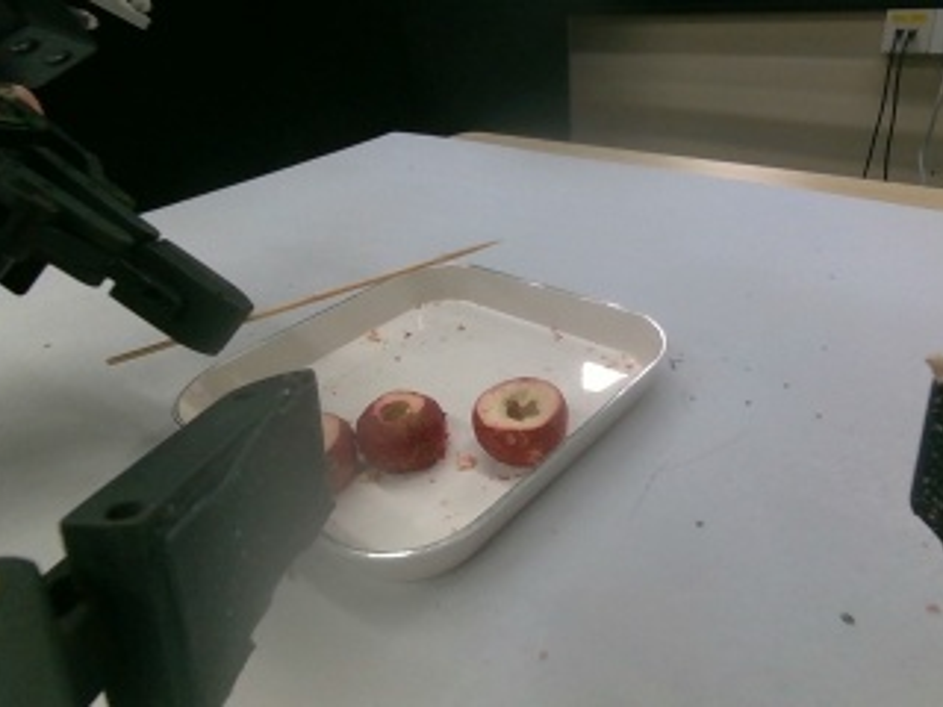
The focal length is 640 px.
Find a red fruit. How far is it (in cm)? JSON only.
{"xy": [520, 407], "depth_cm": 22.1}
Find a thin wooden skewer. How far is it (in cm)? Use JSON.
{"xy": [148, 349], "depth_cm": 31.1}
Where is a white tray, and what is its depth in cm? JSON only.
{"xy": [458, 328], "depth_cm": 29.9}
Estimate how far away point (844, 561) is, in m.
0.176
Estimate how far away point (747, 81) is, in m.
1.439
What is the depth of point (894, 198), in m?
0.457
